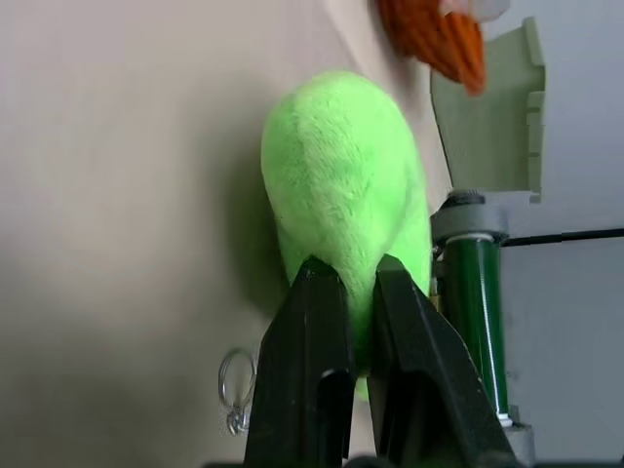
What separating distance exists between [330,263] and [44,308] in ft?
0.17

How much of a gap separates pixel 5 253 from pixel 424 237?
96mm

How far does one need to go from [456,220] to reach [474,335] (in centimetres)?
5.6

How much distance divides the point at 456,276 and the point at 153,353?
0.494 ft

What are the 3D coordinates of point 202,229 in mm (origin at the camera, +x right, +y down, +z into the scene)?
(-29, -2, 100)

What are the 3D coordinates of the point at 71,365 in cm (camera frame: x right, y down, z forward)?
(-4.4, 2.4, 7.0)

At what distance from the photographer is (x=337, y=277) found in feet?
0.25

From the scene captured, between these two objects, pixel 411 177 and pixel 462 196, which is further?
pixel 462 196

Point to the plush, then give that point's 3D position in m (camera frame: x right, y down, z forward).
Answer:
[341, 175], at (0.006, -0.012, 0.078)

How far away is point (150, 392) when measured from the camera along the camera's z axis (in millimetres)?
80

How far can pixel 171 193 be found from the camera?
0.304 feet

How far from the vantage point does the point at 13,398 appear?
0.203ft

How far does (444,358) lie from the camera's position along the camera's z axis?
63 mm

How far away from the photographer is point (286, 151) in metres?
0.08

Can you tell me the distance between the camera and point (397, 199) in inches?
3.45

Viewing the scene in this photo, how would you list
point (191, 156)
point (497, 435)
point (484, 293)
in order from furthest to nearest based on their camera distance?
point (484, 293) > point (191, 156) > point (497, 435)

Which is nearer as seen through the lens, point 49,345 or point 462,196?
point 49,345

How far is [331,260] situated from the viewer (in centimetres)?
7.9
